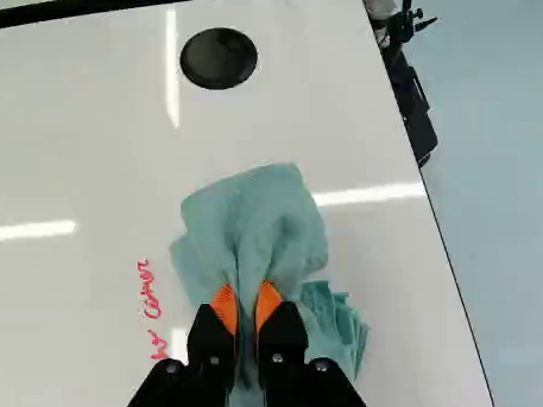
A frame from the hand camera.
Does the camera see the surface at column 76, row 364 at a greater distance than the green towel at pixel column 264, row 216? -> yes
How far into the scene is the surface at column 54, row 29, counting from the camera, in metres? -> Estimated at 0.359 m.
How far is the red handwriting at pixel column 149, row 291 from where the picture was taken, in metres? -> That's 0.243 m.
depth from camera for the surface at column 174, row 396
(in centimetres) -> Roughly 10.2 cm.
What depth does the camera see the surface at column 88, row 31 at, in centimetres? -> Estimated at 36.1 cm.
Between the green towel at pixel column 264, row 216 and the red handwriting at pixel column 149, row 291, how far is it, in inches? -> The distance is about 6.2 in.
